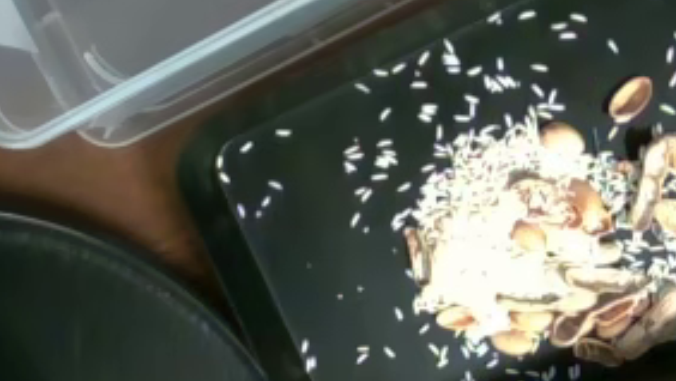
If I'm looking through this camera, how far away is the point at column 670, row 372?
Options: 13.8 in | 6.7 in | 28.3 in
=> 13.8 in
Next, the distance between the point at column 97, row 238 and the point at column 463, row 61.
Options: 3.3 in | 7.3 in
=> 7.3 in
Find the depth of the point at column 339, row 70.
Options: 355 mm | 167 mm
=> 355 mm
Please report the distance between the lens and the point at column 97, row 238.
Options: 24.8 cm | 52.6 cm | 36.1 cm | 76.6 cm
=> 36.1 cm
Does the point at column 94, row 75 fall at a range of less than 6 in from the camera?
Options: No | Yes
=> No
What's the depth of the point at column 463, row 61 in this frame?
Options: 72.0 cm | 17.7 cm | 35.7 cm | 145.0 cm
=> 35.7 cm
